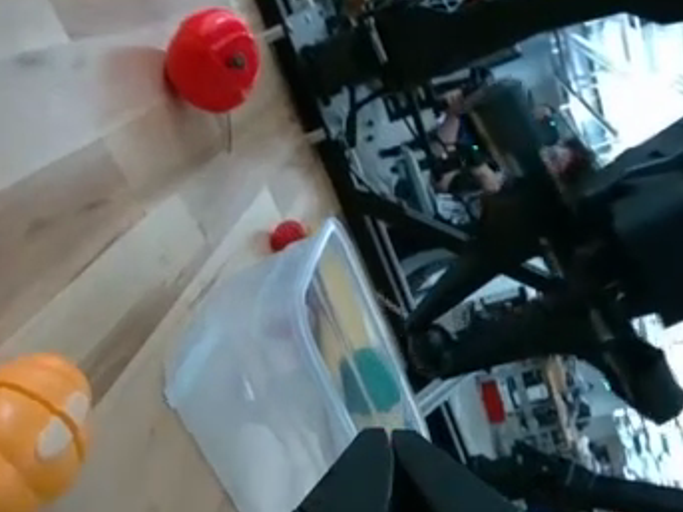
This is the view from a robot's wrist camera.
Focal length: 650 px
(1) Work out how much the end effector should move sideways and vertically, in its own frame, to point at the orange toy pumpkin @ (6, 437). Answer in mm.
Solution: The in-plane displacement from the gripper axis to the orange toy pumpkin @ (6, 437) amounts to 106mm left and 31mm down.
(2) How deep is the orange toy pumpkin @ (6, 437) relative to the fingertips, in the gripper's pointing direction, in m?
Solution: Counting only the direction the gripper points, the orange toy pumpkin @ (6, 437) is ahead of the jaw tips by 0.068m.
